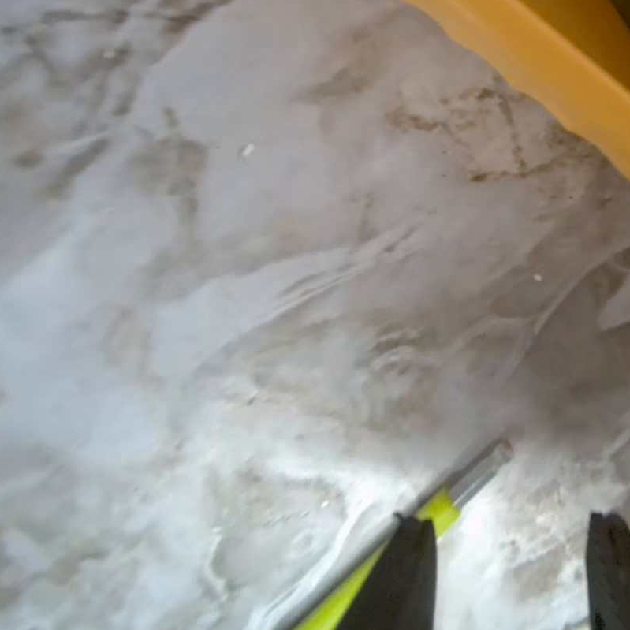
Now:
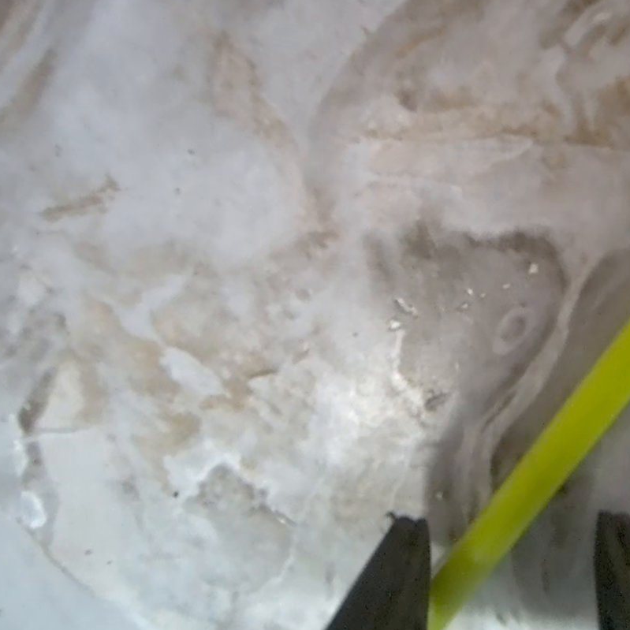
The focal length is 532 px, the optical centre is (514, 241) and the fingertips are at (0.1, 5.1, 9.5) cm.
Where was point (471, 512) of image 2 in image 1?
out of view
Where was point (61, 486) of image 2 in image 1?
out of view
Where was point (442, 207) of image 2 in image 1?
[269, 454]
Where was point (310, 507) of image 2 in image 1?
out of view
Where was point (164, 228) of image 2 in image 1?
[35, 434]
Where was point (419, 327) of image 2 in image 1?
[234, 534]
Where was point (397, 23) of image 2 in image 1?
[263, 331]
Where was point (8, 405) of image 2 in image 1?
out of view
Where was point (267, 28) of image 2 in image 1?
[165, 313]
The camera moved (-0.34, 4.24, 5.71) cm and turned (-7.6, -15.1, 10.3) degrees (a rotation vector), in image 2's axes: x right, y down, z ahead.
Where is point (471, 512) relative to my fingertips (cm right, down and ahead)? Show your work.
In image 1: out of view, so can't triangulate
Depth by eye ≈ 9.9 cm
Right of the camera ≈ -0.8 cm
Down from the camera ≈ 4.7 cm
From the fingertips = (right, down, depth) − fingertips = (-0.8, 4.7, 9.9) − (0.1, 5.1, 9.5) = (-0.9, -0.4, 0.4) cm
If I closed now, would that point be between the fingertips? maybe
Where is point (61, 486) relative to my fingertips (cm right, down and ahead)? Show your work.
In image 1: out of view, so can't triangulate
Depth by eye ≈ 11.3 cm
Right of the camera ≈ -9.7 cm
Down from the camera ≈ 4.9 cm
From the fingertips = (right, down, depth) − fingertips = (-9.7, 4.9, 11.3) − (0.1, 5.1, 9.5) = (-9.8, -0.2, 1.8) cm
If I closed now, would that point be between the fingertips? no
